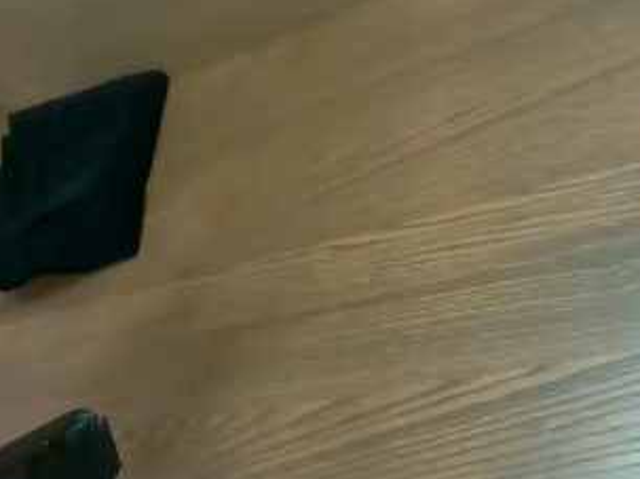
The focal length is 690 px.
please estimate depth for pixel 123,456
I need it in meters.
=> That's 0.732 meters.
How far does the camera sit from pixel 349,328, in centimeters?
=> Estimated at 63.9 centimeters.
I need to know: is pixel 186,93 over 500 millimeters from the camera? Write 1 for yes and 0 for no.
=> 1
